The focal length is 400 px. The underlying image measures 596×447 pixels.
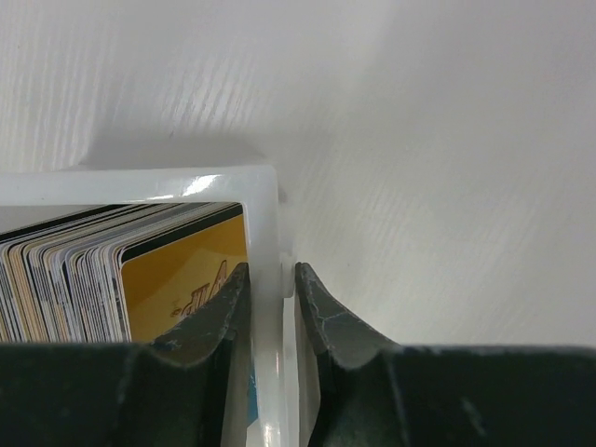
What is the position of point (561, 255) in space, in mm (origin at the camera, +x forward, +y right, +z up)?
(200, 127, -16)

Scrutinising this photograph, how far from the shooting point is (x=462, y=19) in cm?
16.9

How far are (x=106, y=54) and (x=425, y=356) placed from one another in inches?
7.73

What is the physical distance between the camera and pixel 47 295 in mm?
129

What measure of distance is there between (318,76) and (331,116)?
18 millimetres

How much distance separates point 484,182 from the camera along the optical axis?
0.19 meters

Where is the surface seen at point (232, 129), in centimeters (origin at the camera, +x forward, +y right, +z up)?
(18.8, -3.1, 4.4)

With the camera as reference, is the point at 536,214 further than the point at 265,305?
Yes

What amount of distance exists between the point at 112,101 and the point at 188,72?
4.0 centimetres

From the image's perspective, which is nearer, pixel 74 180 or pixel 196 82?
pixel 74 180

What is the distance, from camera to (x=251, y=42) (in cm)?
17.5

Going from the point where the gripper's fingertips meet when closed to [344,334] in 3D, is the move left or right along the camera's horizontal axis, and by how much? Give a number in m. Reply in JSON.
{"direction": "right", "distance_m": 0.019}

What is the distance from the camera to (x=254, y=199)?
126 millimetres

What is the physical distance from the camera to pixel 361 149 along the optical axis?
188 millimetres

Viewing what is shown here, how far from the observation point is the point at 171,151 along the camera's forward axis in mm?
192

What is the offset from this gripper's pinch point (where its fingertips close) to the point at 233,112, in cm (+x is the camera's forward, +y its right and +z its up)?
(3.6, -2.1, 6.9)

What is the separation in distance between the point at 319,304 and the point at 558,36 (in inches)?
6.17

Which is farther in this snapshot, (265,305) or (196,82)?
(196,82)

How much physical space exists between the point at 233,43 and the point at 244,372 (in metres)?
0.14

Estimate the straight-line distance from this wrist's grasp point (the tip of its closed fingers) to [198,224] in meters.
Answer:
0.03

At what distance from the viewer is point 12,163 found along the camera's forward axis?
19.7 cm

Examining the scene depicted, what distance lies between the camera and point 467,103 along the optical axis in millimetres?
180

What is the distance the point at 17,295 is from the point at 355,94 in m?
0.15

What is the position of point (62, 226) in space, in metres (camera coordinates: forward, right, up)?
(0.138, -0.084, -0.001)

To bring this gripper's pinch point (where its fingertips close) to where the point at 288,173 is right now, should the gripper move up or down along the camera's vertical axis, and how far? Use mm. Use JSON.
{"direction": "up", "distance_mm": 41}
